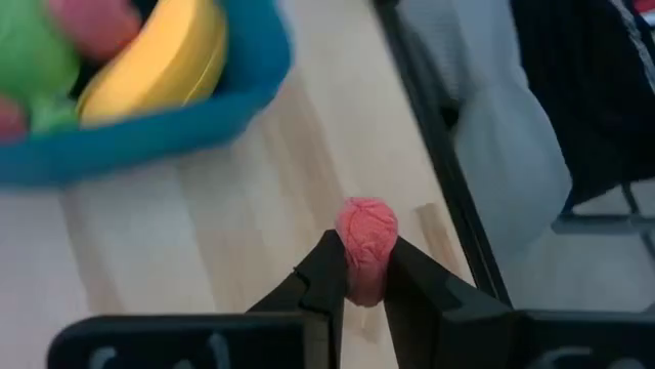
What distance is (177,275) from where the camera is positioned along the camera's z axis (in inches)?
6.42

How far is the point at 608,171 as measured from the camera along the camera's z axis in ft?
1.553

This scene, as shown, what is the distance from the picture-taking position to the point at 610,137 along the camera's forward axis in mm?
459

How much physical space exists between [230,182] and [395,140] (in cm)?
11.1

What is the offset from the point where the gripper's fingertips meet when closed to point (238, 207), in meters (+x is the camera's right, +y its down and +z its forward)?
(-0.060, -0.008, 0.073)

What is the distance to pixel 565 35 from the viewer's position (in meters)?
0.471

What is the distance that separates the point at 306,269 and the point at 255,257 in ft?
0.359

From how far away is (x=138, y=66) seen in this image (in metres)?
0.135

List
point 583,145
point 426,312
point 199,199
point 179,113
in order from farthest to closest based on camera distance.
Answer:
1. point 583,145
2. point 199,199
3. point 179,113
4. point 426,312

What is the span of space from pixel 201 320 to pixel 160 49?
0.134m

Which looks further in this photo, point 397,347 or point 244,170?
point 244,170

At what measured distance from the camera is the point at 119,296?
0.504 ft

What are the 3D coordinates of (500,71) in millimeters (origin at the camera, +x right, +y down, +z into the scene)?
(261, -178, 502)

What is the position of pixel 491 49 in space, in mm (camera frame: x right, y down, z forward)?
(247, -211, 503)

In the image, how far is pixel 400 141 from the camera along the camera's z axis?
225 mm

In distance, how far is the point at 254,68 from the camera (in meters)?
0.157

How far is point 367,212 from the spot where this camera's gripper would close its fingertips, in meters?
0.021

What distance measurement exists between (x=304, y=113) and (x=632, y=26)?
0.500m

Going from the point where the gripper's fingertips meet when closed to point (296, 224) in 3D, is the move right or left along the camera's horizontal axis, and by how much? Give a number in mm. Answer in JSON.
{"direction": "left", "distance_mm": 30}

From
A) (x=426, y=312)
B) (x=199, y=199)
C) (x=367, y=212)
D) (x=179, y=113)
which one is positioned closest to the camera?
(x=426, y=312)

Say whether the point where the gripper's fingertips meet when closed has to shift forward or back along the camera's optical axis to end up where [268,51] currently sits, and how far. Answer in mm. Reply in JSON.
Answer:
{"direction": "forward", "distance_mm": 38}

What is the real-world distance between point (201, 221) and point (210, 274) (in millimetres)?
27

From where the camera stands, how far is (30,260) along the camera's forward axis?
151mm

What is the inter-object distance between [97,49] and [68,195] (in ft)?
0.225

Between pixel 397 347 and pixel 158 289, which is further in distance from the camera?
pixel 158 289

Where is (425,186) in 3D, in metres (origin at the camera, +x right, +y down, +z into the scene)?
(0.063, -0.001, 0.221)

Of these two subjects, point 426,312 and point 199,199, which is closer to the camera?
point 426,312
